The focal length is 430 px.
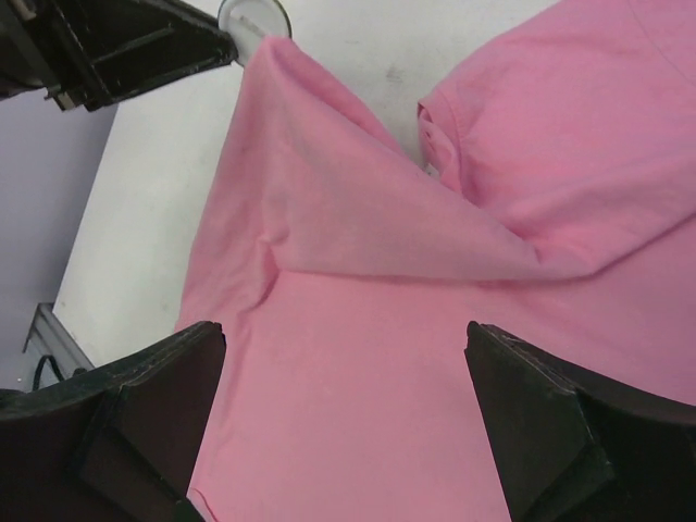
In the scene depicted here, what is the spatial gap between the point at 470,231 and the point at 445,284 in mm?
68

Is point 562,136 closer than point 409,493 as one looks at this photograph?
Yes

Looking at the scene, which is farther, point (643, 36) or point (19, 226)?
point (19, 226)

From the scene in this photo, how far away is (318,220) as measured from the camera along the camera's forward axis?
0.305 meters

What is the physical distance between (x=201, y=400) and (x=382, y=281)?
219mm

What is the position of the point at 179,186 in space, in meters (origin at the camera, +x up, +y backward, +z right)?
(0.088, -0.517, -0.201)

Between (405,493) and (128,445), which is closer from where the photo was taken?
(128,445)

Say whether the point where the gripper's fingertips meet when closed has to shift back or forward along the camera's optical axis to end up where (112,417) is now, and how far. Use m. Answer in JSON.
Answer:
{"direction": "back", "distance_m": 0.071}

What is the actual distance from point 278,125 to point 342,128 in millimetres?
50

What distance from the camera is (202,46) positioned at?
245 millimetres

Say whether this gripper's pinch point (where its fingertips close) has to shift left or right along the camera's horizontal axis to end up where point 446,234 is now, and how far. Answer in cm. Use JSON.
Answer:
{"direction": "right", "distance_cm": 6.1}

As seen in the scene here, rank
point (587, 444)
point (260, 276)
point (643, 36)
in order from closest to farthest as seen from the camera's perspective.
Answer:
1. point (587, 444)
2. point (643, 36)
3. point (260, 276)

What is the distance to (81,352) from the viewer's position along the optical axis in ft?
1.991

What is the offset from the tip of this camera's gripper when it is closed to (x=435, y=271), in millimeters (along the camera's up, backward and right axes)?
(11, -127, 61)

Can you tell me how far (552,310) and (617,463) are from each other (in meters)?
0.209

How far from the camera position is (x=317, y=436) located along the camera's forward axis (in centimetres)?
34.6

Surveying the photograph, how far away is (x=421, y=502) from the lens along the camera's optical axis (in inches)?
11.31

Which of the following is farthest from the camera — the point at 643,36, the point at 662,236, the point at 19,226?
the point at 19,226

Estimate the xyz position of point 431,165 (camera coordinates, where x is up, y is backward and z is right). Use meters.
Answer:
(0.069, -0.317, 0.063)

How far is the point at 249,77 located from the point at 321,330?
20.2cm

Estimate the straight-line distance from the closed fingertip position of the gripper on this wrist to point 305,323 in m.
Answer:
0.227

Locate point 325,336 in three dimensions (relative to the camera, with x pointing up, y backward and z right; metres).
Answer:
(-0.064, -0.355, -0.017)

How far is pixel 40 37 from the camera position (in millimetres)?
227

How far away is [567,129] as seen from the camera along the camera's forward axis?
0.268 metres

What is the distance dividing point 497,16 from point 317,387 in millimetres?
316

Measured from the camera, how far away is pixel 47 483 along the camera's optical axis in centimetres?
6.2

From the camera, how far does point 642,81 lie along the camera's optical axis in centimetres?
24.8
